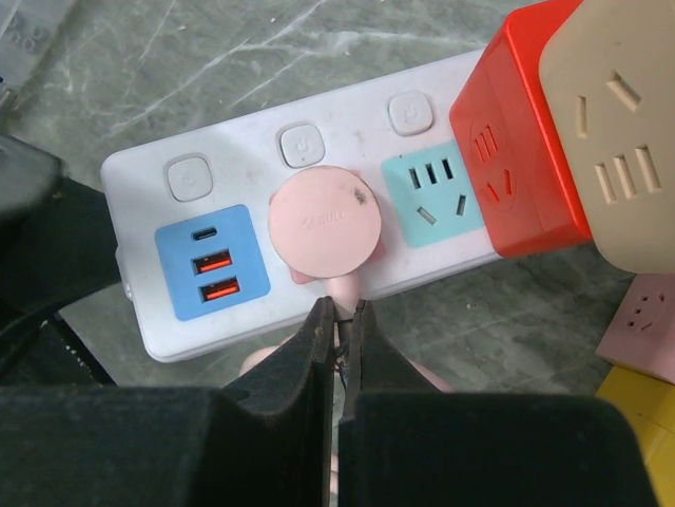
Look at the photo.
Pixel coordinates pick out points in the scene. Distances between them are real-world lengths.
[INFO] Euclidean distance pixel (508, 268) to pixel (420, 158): 10.9 cm
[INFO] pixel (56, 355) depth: 32.9 cm
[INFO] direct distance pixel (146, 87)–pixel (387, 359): 28.1 cm
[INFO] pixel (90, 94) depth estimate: 31.6 cm
